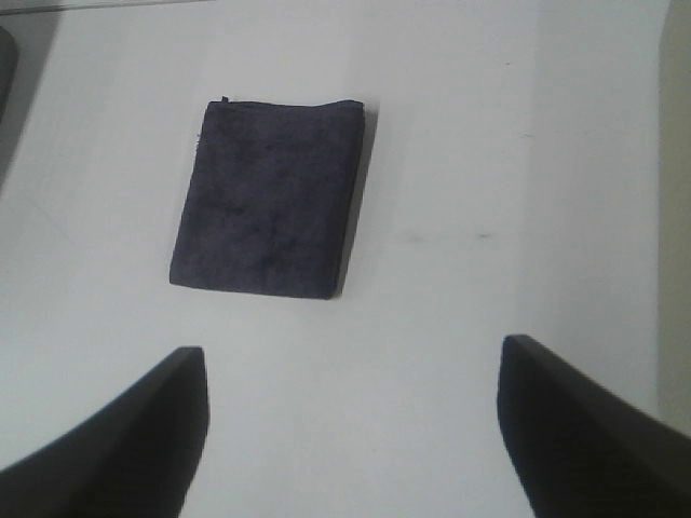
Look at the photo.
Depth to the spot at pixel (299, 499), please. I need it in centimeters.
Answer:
Approx. 39.3 centimeters.
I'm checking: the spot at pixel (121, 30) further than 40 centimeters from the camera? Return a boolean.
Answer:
True
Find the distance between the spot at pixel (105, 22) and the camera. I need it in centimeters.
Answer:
Approx. 58.4 centimeters.
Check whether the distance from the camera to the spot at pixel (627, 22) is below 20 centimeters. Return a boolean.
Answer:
False
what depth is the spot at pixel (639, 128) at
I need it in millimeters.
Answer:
Approx. 399 millimeters.
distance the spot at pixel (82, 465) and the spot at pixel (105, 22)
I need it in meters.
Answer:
Approx. 0.616 meters.
